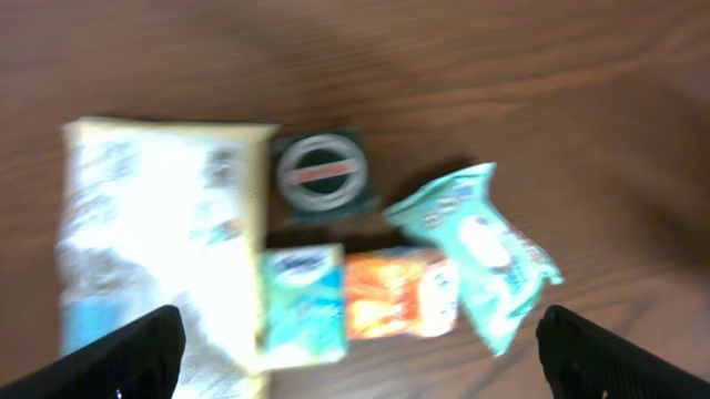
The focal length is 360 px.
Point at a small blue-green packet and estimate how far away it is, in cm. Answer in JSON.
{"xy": [302, 305], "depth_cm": 22.9}
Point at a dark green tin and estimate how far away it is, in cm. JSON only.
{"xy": [324, 178], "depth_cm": 25.4}
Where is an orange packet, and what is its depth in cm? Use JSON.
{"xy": [399, 293], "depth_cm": 23.2}
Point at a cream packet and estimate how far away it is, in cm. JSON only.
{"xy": [156, 244], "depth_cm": 22.0}
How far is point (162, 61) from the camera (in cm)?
29.1
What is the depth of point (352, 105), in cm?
29.5
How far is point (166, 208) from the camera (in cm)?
22.4
